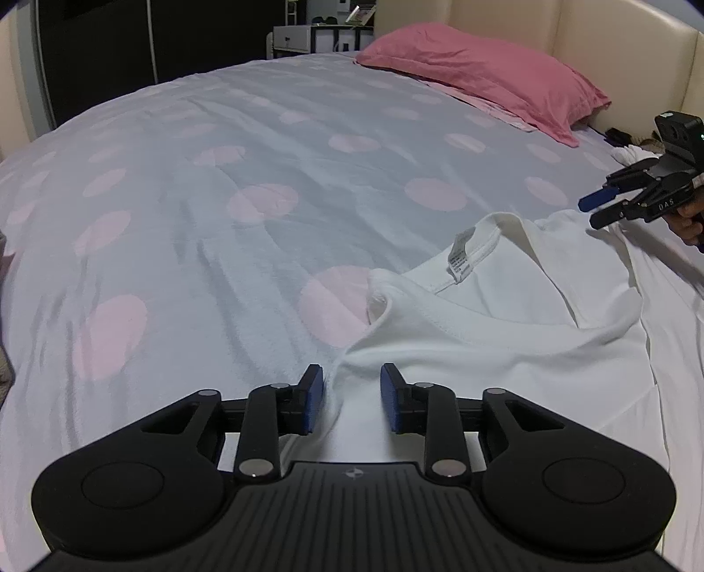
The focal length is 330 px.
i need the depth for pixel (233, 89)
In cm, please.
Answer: ~64.3 cm
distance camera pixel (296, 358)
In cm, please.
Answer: ~18.6 cm
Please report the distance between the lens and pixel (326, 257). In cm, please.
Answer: ~24.8 cm
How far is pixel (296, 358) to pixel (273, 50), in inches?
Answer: ~78.7 in
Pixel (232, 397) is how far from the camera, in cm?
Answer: ~16.5 cm
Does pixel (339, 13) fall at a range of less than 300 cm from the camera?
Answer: yes
